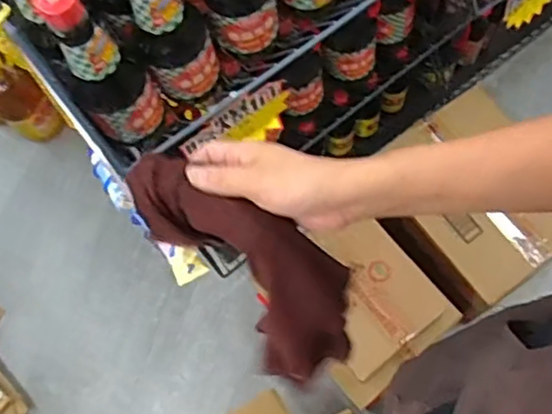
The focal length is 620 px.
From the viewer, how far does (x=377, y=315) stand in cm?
110.1

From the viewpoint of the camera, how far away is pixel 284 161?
1.376 feet

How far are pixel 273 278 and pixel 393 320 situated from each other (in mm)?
693

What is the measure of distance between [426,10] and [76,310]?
39.77 inches

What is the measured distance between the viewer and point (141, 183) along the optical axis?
455mm

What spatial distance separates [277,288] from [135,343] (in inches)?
41.59

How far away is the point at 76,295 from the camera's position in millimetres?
1480

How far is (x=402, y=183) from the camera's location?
41.0 centimetres

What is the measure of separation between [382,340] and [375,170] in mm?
749

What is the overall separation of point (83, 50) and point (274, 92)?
0.704 feet

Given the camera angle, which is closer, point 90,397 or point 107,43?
point 107,43

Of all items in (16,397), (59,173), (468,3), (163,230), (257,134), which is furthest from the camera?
(59,173)

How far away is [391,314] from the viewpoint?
1105 mm

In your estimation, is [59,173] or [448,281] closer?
[448,281]

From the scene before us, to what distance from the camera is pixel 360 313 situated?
1.10 meters

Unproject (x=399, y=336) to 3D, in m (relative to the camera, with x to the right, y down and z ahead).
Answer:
(0.222, 0.232, 1.095)

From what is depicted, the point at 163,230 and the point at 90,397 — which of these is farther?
the point at 90,397

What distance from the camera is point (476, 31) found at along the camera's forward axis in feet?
4.27

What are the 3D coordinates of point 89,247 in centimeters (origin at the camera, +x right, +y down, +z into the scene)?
(-43.4, 9.5, 149.8)

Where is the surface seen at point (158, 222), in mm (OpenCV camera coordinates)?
(-84, 11, 453)

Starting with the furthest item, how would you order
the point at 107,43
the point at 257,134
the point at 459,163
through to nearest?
the point at 257,134 → the point at 107,43 → the point at 459,163

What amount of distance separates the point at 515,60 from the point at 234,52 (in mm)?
956

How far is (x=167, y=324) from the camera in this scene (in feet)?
4.73
